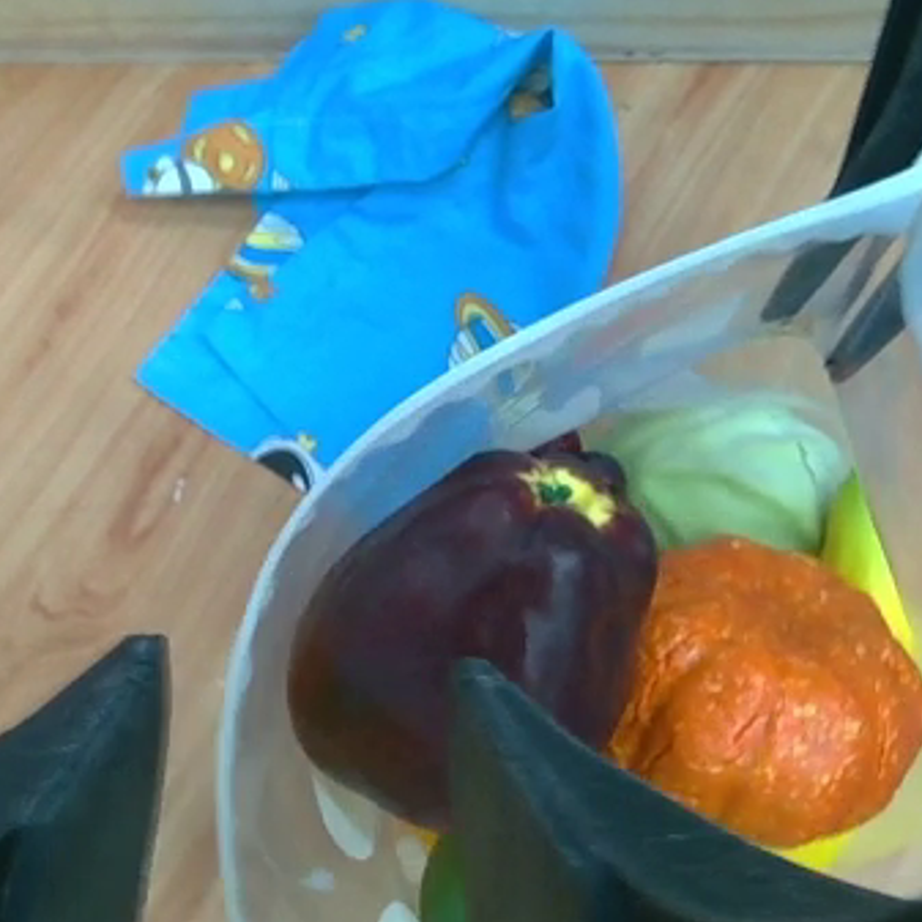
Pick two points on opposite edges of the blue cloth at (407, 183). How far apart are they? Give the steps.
Physical size: about 20.6 cm
Edges: (146, 360), (589, 62)
Size in the image = sqrt((589 - 146)^2 + (360 - 62)^2) = 534 px
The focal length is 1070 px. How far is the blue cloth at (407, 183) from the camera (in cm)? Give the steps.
Distance from the camera = focal length * physical size / size in the image = 1070 * 20.6 / 534 = 41.3 cm
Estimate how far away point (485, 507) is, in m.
0.195
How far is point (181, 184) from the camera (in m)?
0.447
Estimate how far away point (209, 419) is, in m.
0.437
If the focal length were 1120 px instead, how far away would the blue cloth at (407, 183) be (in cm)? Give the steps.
Distance from the camera = focal length * physical size / size in the image = 1120 * 20.6 / 534 = 43.2 cm
